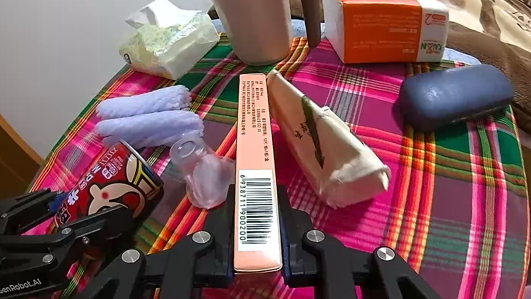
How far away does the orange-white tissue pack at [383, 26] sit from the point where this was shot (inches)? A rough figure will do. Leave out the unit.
7
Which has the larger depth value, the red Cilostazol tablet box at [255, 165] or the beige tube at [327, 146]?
beige tube
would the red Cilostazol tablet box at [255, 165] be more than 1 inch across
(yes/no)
No
